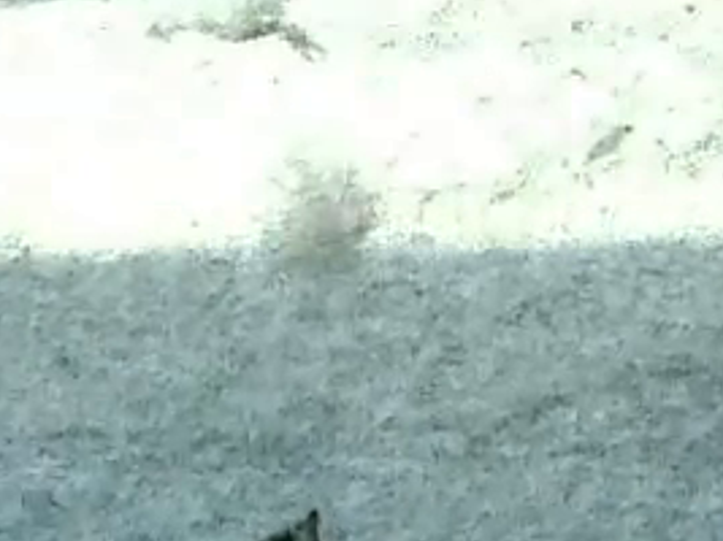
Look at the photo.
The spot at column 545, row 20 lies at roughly 297 millimetres from the camera.
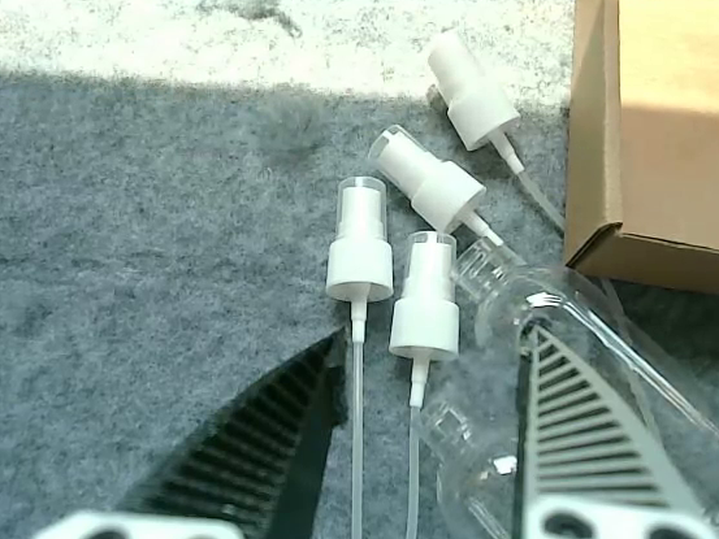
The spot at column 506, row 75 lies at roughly 236 millimetres from the camera.
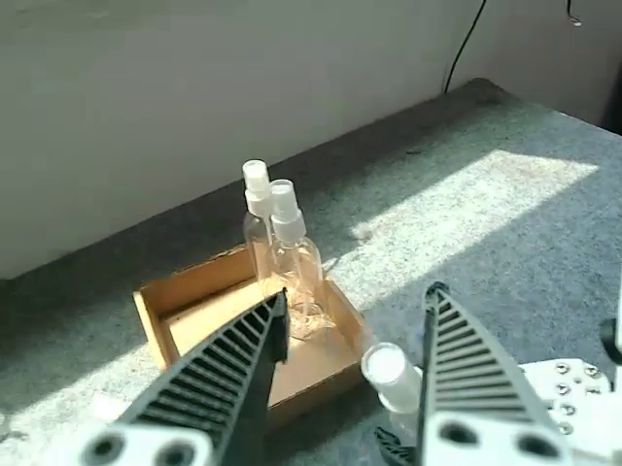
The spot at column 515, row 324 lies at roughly 375 millimetres from the camera.
